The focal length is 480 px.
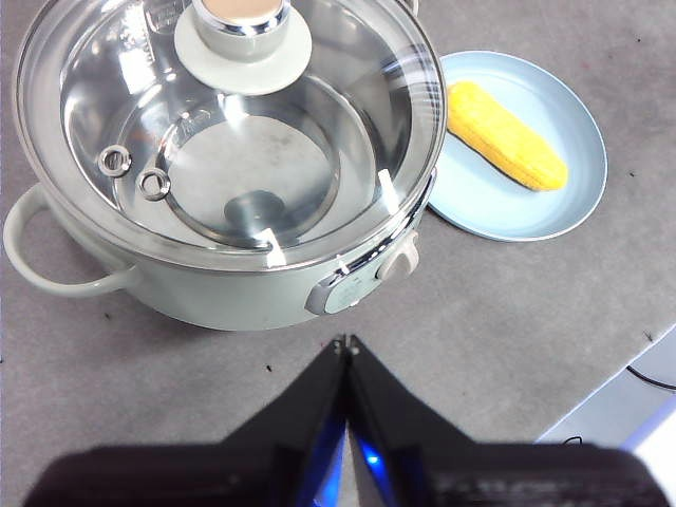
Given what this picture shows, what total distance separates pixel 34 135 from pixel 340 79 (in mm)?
210

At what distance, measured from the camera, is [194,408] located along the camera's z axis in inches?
13.44

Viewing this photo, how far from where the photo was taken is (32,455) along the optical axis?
317mm

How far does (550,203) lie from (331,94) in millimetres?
223

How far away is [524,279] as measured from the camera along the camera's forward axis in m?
0.414

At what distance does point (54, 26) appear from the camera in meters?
0.279

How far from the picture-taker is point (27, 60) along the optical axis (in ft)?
0.873

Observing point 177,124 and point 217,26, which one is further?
point 177,124

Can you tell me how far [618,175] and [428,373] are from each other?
277 mm

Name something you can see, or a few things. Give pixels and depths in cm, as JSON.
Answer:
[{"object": "corn", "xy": [507, 136], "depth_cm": 42.5}, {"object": "lid", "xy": [349, 117], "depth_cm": 37.9}, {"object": "plate", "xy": [570, 202], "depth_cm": 43.9}, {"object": "steamer", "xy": [227, 297], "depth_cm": 26.7}]

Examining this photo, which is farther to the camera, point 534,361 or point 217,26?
point 534,361

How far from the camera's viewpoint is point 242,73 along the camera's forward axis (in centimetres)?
24.7

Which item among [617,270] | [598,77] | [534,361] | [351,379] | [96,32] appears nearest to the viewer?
[351,379]

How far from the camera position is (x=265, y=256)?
245mm

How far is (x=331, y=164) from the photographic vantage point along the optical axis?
1.258ft

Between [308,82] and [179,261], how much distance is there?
0.660 feet

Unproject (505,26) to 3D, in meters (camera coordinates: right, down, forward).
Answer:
(0.171, -0.244, 0.516)

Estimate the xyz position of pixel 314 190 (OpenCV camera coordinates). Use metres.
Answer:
(-0.025, -0.050, 0.374)
